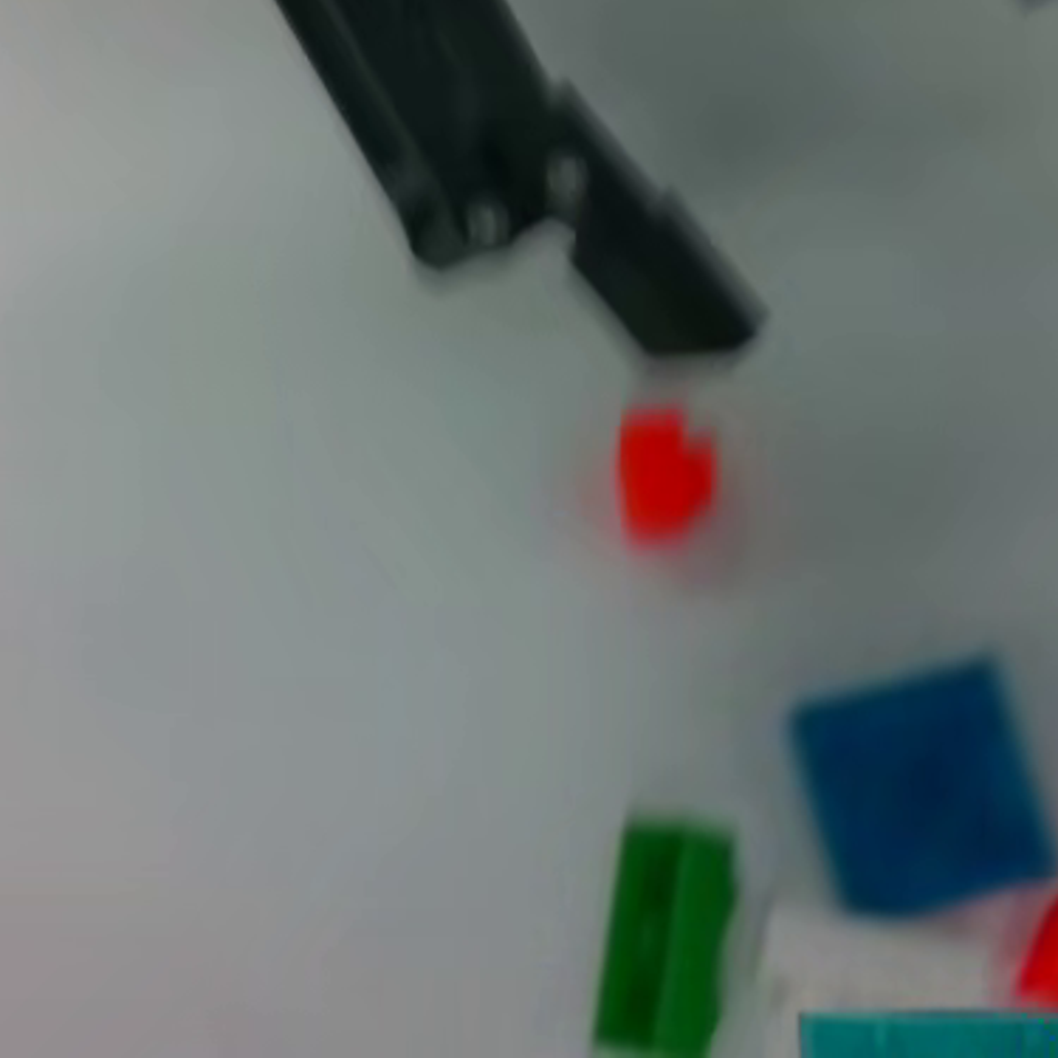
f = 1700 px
### For someone opposite the camera, to bring the blue block near x=921, y=797 closer to the green block near x=678, y=876, should I say move it to your left or right?
right

### The blue block near x=921, y=797 gets reached by a sideways scan starting at the image centre if the scan goes which way, left or right?
right

